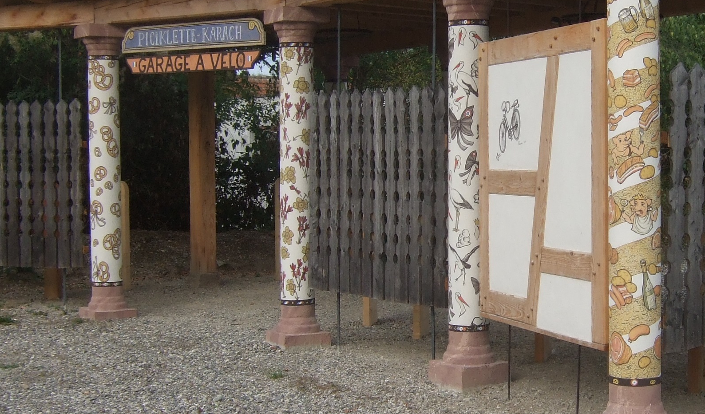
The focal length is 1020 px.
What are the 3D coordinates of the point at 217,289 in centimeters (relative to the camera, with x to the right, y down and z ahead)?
(-168, 103, 1303)

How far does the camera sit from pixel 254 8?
9.16 meters

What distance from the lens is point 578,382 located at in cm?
600

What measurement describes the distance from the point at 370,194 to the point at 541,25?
12.1 ft

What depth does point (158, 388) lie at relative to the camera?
7690 millimetres

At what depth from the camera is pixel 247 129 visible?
1844 cm

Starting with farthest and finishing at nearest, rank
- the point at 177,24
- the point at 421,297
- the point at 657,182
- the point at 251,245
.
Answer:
the point at 251,245, the point at 177,24, the point at 421,297, the point at 657,182

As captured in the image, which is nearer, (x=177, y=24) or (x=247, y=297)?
(x=177, y=24)

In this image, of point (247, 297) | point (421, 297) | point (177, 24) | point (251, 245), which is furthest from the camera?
point (251, 245)

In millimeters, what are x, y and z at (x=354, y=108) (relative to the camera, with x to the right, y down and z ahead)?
(19, -817, 8466)

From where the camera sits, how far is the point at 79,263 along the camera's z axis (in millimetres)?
11008

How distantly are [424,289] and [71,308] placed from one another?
5159 millimetres

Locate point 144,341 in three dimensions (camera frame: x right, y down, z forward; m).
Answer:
(-1.87, 1.22, 9.54)

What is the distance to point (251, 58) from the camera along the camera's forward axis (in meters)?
9.11

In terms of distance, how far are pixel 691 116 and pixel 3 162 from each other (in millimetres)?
8275

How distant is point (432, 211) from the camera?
7825 millimetres

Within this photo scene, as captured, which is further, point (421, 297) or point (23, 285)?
point (23, 285)

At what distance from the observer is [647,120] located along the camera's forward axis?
525 cm

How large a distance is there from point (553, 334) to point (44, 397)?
3.77 m

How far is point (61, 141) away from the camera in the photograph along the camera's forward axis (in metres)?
11.1

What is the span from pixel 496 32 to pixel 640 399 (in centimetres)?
731

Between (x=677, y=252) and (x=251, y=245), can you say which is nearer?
(x=677, y=252)

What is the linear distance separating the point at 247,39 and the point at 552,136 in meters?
3.97
